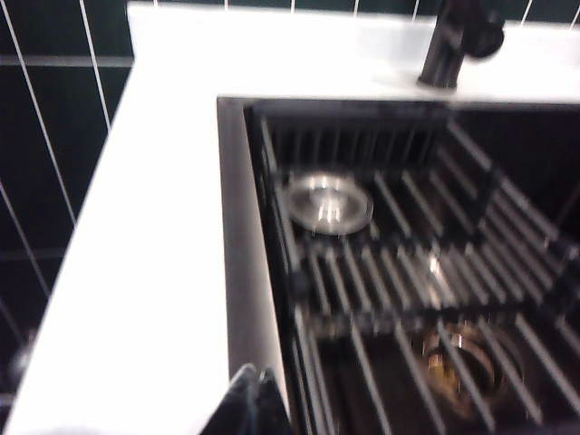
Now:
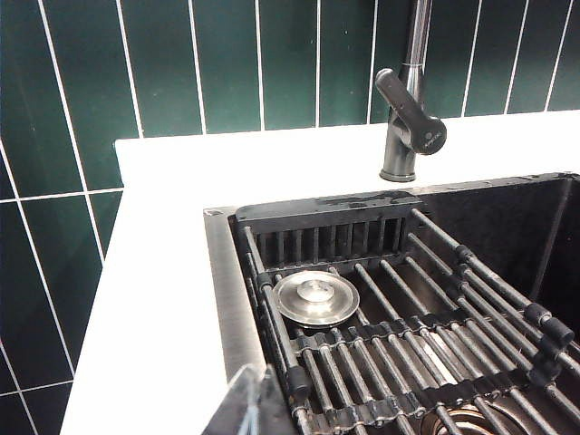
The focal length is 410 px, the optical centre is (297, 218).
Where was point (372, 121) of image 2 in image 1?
[418, 17]
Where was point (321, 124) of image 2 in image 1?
[360, 11]
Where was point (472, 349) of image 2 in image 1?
[483, 274]
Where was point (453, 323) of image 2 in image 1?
[468, 246]
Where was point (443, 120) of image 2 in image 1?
[499, 24]
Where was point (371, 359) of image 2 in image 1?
[376, 272]
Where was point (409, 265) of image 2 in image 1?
[432, 180]
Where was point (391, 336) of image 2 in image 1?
[400, 253]
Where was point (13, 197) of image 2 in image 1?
[18, 60]
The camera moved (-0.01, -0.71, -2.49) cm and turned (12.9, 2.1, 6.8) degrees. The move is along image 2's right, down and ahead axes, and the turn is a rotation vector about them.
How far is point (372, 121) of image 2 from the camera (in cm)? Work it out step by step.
Same point in image 1: (418, 17)
Lens distortion: small
Without the rotation = (418, 17) rotated by (-12.9, -2.1, -6.8) degrees = (376, 112)
Disparity in y = 112 − 121 = -9 px, too small to triangulate
Depth by eye ≈ 59.2 cm
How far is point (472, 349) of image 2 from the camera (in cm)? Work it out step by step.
Same point in image 1: (483, 274)
Lens distortion: small
Without the rotation = (483, 274) rotated by (-12.9, -2.1, -6.8) degrees = (485, 348)
Disparity in x = 485 − 472 = 13 px
Pixels from centre = 485 − 297 = 188 px
Depth = (focal length × move right − pixels from centre × move ahead) / disparity = (410 × (-0.01) − 188 × (-2.49)) / 13 = (-4.1 − (-468.12)) / 13 = 464.02 / 13 = 35.7 cm
